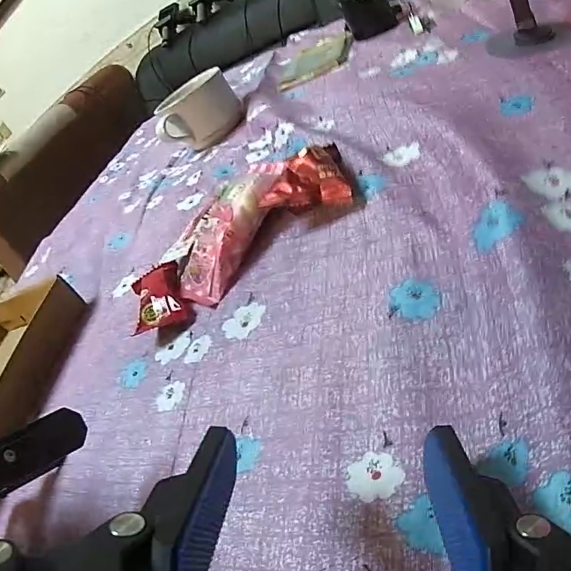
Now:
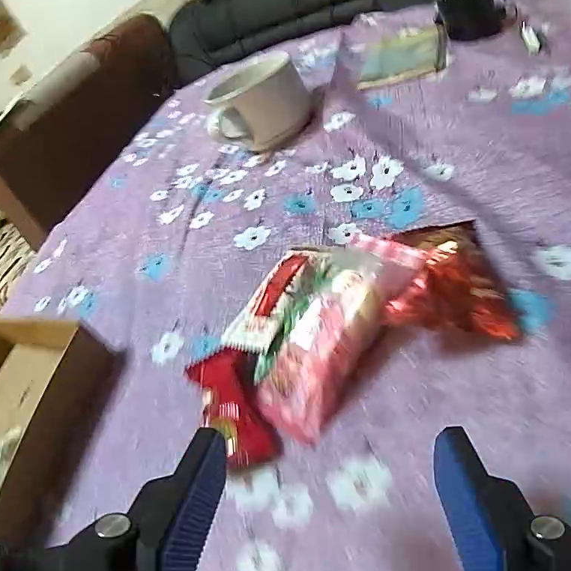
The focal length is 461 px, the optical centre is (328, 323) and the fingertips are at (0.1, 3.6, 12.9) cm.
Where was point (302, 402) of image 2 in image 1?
[208, 279]
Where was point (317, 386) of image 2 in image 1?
[216, 263]
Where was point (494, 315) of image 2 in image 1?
[335, 186]
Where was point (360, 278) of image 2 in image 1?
[244, 186]
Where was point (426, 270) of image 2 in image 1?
[287, 170]
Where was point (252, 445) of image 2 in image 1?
[174, 320]
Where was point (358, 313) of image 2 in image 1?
[242, 207]
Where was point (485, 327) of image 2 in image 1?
[330, 195]
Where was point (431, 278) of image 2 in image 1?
[289, 173]
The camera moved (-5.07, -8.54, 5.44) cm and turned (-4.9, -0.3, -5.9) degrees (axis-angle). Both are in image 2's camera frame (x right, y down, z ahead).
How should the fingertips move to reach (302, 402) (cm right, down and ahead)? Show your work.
Same point in image 1: (208, 279)
Lens distortion: small
With the camera's turn undone = (208, 279) rotated by (4.9, 0.3, 5.9) degrees = (216, 227)
Parallax in y = 227 − 402 = -175 px
Pixels from centre = 227 − 323 = -96 px
Depth = (focal length × move down − pixels from centre × move ahead) / parallax = (461 × (-8.54) − (-96) × 5.44) / (-175) = (-3936.94 − (-522.24)) / (-175) = -3414.7 / (-175) = 19.5 cm
Right of the camera = (x − centre x) × depth / focal length = (302 − 328) × 19.5 / 461 = -1.1 cm
Down from the camera = (y − centre y) × depth / focal length = (402 − 323) × 19.5 / 461 = 3.3 cm
Offset = (right, down, depth) − fingertips = (-1.1, 3.3, 19.5) − (0.1, 3.6, 12.9) = (-1.2, -0.3, 6.6) cm
If I closed now, would that point be between the fingertips? no
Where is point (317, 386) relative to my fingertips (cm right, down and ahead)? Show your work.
Same point in image 1: (216, 263)
Lens distortion: small
With the camera's turn undone = (216, 263) rotated by (4.9, 0.3, 5.9) degrees = (226, 211)
Parallax in y = 211 − 386 = -175 px
Pixels from centre = 211 − 323 = -112 px
Depth = (focal length × move down − pixels from centre × move ahead) / parallax = (461 × (-8.54) − (-112) × 5.44) / (-175) = (-3936.94 − (-609.28)) / (-175) = -3327.66 / (-175) = 19.0 cm
Right of the camera = (x − centre x) × depth / focal length = (317 − 328) × 19.0 / 461 = -0.5 cm
Down from the camera = (y − centre y) × depth / focal length = (386 − 323) × 19.0 / 461 = 2.6 cm
Offset = (right, down, depth) − fingertips = (-0.5, 2.6, 19.0) − (0.1, 3.6, 12.9) = (-0.6, -1.0, 6.1) cm
If I closed now, would that point be between the fingertips? no
